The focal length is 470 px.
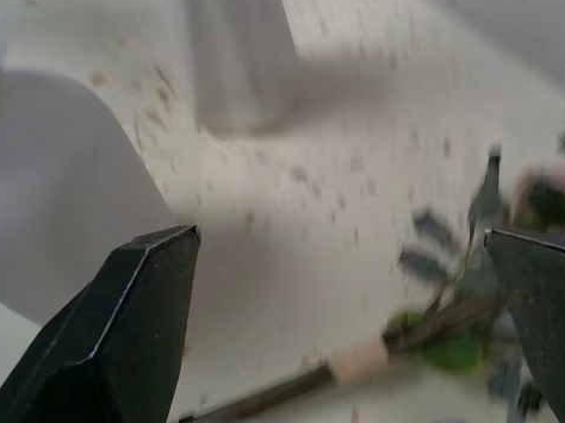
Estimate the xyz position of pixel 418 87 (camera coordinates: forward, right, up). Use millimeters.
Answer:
(304, 91, 82)

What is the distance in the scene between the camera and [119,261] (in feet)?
0.250

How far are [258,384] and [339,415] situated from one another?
1.47 inches

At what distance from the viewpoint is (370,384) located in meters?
0.206

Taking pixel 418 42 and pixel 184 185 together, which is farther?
pixel 418 42

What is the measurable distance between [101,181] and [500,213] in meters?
0.181

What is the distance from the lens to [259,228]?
256mm

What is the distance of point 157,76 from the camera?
0.326m

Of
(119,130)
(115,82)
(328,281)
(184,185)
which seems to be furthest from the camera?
(115,82)

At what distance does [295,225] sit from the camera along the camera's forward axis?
254 millimetres

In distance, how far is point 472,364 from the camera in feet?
0.595

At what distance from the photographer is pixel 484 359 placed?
183 mm

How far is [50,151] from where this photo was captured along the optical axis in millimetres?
141

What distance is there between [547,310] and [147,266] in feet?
0.225

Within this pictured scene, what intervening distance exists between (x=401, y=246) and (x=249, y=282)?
0.080 meters

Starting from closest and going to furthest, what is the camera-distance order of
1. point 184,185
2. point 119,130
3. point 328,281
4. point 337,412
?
point 119,130 → point 337,412 → point 328,281 → point 184,185

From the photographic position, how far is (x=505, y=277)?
0.317 feet

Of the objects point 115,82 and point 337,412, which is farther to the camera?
point 115,82

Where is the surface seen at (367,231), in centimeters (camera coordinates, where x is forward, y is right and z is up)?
(24.9, 4.6, -1.1)

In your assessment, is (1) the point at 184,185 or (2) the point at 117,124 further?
(1) the point at 184,185

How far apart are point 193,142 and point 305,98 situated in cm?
7.8

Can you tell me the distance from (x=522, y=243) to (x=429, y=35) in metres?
0.286

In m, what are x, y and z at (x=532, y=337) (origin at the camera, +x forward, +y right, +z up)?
(0.086, 0.047, -0.024)
